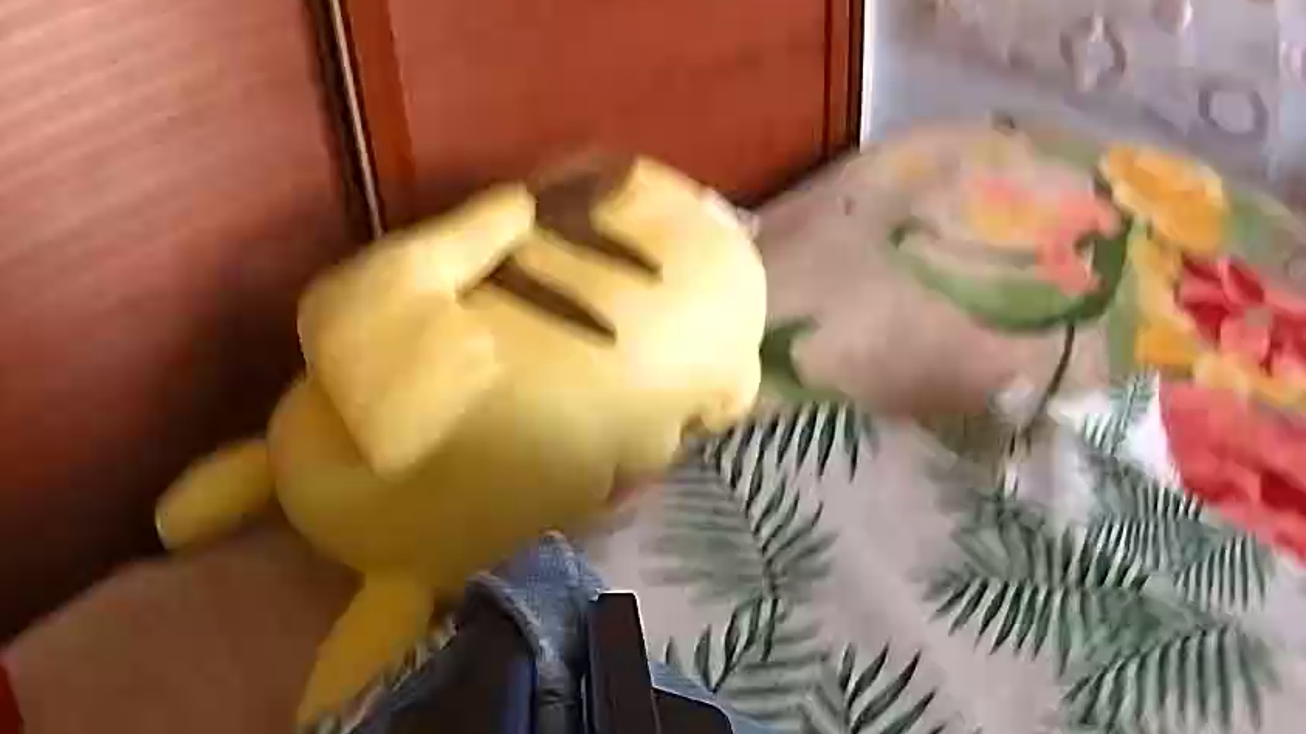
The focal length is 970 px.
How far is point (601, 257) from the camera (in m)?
0.66
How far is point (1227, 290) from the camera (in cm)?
88.1
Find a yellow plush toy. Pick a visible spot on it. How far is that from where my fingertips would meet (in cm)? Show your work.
Where the fingertips would meet: pixel (554, 659), depth ≈ 12.9 cm
Yellow plush toy: pixel (525, 353), depth ≈ 59.3 cm
Forward = object depth - fingertip depth = 59.3 - 12.9 = 46.4 cm
Right of the fingertips ≈ -1.4 cm
Down from the fingertips ≈ -6.0 cm
Straight-line distance = sqrt(forward^2 + right^2 + down^2) = sqrt(46.4^2 + (-1.4)^2 + (-6.0)^2) = 46.8 cm
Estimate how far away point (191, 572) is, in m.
0.68
